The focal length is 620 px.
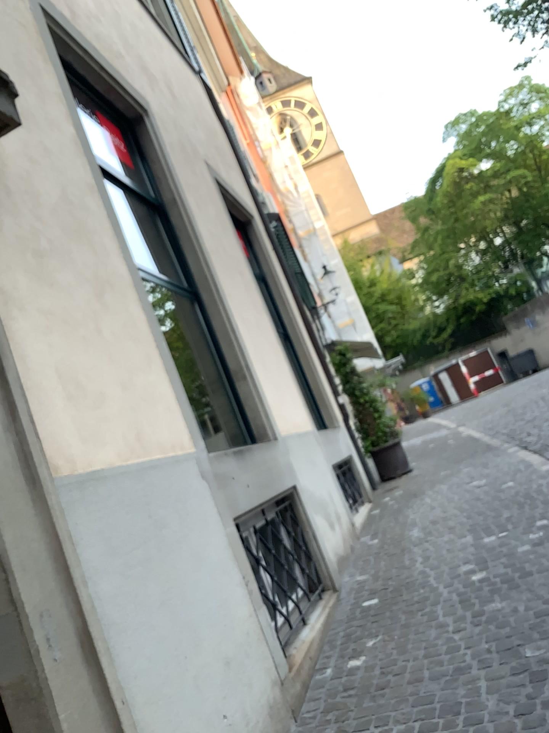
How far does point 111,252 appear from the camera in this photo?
3381 mm

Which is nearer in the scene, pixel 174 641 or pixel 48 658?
pixel 48 658

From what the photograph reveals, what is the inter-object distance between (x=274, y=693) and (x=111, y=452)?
4.86 feet

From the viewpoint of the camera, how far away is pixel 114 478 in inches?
97.3

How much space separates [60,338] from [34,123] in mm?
1367

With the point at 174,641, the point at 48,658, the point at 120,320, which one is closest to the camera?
the point at 48,658

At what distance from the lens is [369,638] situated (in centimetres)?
365

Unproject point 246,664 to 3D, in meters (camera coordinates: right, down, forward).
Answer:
(-0.14, 1.38, 2.85)

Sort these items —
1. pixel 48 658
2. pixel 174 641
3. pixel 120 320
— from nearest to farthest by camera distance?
pixel 48 658
pixel 174 641
pixel 120 320

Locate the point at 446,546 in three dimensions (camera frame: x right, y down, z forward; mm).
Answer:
(1297, 1385, 4711)

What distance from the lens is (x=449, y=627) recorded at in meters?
3.37

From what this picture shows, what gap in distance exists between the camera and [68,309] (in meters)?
2.70

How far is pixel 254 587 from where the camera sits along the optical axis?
338 centimetres

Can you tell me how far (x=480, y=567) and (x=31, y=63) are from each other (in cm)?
411

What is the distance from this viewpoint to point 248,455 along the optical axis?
4.25m

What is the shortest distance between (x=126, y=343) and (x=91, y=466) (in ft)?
2.94

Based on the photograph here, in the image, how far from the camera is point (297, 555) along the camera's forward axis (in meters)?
4.40

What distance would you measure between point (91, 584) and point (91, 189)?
7.38 ft

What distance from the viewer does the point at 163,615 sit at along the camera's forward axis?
238 centimetres

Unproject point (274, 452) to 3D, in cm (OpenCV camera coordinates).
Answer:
(-1, 66, 463)

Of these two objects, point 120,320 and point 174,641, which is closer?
point 174,641

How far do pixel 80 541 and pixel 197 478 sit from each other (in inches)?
44.2
